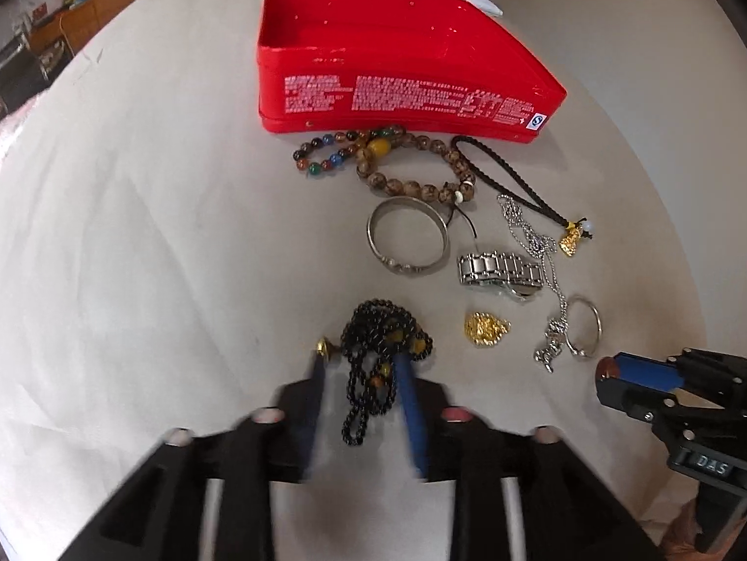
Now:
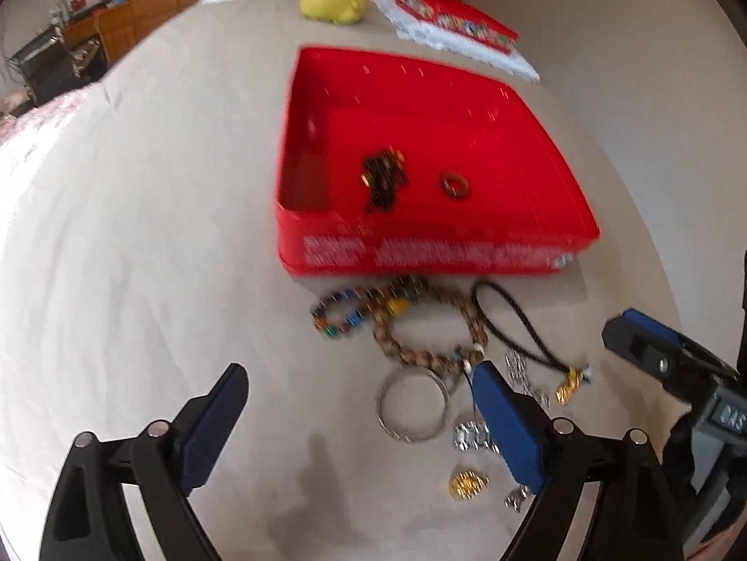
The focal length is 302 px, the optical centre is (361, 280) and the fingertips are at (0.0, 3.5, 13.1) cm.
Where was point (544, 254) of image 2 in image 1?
[515, 108]
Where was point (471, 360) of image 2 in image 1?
[463, 191]
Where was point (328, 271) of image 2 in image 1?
[306, 124]
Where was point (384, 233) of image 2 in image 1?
[357, 67]
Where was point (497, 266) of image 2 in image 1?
[472, 120]
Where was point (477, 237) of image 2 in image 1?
[447, 81]
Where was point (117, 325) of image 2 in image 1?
[99, 204]
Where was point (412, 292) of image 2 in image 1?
[391, 133]
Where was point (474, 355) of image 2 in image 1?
[465, 187]
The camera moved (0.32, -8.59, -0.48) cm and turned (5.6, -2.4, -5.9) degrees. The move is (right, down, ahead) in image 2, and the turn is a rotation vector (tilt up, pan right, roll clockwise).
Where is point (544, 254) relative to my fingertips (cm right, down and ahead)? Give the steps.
Same point in image 1: (515, 108)
Lens distortion: too large to triangulate
Depth: about 20.3 cm
Right of the camera: about 14.2 cm
Down from the camera: about -2.0 cm
Offset = (right, down, depth) - fingertips = (14.2, -2.0, 20.3) - (0.0, 3.5, 13.1) = (14.2, -5.5, 7.2) cm
Between the fingers? no
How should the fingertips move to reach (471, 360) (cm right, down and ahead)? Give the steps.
Same point in image 1: (463, 191)
Lens distortion: too large to triangulate
Depth: about 19.0 cm
Right of the camera: about 7.5 cm
Down from the camera: about 5.4 cm
Offset = (right, down, depth) - fingertips = (7.5, 5.4, 19.0) - (0.0, 3.5, 13.1) = (7.5, 1.9, 5.9) cm
Between the fingers? no
